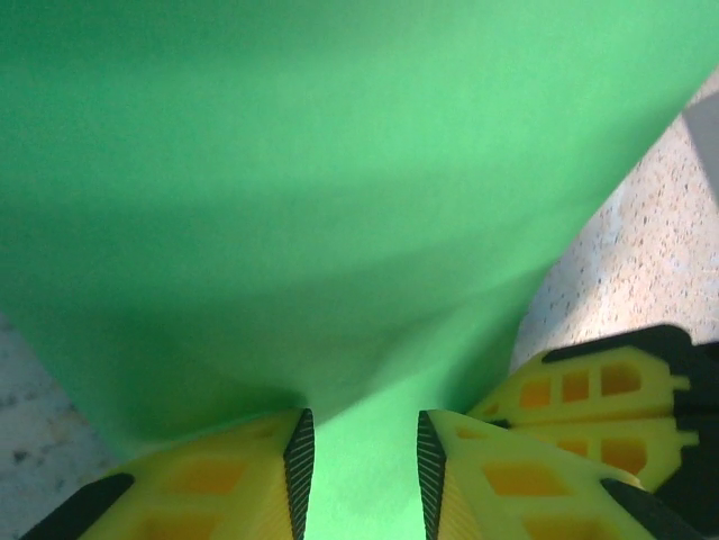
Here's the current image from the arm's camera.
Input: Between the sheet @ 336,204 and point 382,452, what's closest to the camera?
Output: sheet @ 336,204
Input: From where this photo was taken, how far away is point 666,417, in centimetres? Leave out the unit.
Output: 10.1
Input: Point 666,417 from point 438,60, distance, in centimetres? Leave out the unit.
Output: 9.7
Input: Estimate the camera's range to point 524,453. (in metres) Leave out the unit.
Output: 0.069
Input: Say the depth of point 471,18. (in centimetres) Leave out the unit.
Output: 9.7
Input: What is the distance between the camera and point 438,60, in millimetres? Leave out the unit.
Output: 92
